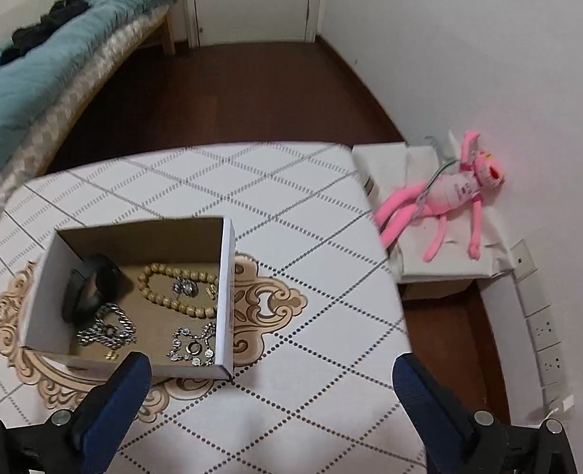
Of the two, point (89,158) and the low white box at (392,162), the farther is point (89,158).
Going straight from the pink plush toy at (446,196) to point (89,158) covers one thousand three hundred twenty-five millimetres.
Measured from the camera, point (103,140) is one thousand eighty-three millimetres away.
